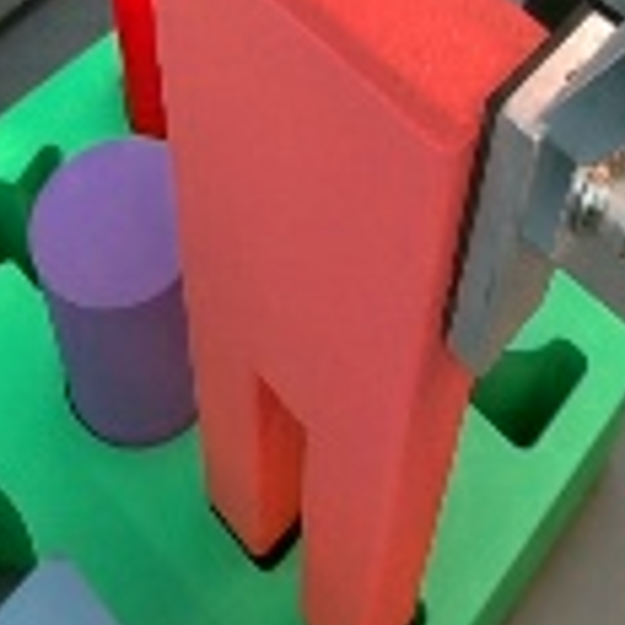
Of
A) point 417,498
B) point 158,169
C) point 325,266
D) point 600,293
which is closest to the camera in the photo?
point 325,266

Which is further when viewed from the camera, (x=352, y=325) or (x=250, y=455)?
(x=250, y=455)

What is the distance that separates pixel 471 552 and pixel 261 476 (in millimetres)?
70

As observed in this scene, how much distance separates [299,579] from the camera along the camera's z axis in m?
0.239

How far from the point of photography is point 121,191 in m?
0.242

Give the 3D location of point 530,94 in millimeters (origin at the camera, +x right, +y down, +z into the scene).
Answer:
(27, -20, 106)

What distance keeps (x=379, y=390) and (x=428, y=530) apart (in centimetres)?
5.9

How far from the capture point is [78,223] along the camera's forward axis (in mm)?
236

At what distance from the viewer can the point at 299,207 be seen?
5.45 inches

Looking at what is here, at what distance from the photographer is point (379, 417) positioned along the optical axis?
0.150 metres

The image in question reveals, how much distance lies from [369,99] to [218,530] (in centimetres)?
15.4

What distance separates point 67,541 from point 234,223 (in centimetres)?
12.1

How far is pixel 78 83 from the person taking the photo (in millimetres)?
341

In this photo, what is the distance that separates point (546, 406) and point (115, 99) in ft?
0.619

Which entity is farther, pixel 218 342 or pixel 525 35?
pixel 218 342

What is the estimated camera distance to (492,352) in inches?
5.15

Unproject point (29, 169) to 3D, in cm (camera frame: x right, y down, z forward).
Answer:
(-10.9, -4.1, 32.1)

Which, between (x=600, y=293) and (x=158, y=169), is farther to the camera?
(x=600, y=293)

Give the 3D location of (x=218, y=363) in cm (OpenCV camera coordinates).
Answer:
(-2.2, 0.9, 19.5)

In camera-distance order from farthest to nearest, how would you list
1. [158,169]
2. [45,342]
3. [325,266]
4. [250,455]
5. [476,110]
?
[45,342] → [158,169] → [250,455] → [325,266] → [476,110]

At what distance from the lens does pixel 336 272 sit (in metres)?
0.139

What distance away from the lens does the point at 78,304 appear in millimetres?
222

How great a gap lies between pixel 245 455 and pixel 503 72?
117 millimetres
